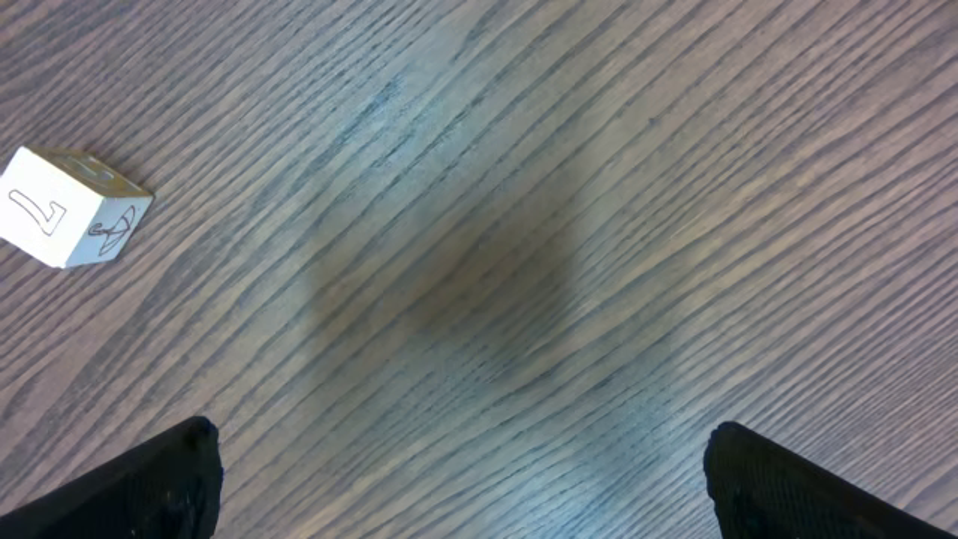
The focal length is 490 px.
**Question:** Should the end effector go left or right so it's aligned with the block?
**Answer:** left

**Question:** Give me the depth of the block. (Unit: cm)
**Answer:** 16.0 cm

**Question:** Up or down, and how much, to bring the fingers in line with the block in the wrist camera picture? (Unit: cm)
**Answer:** 2.3 cm up

